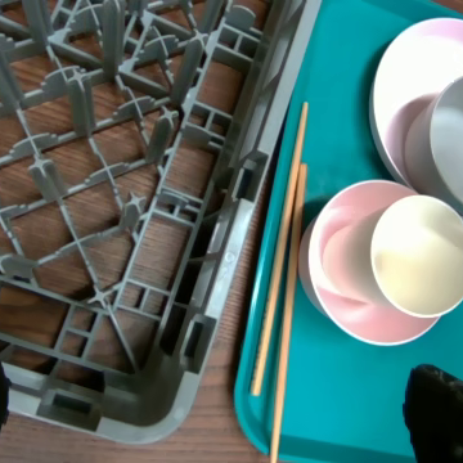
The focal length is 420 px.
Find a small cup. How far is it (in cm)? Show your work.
Pixel: (394, 257)
Edge pixels: (376, 211), (429, 317)
Size in the image = √((429 − 376)² + (317 − 211)²) = 119 px
Real size ≈ 7.2 cm
Depth = focal length × real size ÷ size in the image = 420 × 7.2 ÷ 119 = 25.4 cm
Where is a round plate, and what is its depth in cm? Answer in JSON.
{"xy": [445, 49], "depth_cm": 38.5}
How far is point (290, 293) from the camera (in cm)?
32.2
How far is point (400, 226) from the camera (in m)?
0.27
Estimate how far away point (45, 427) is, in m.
0.28
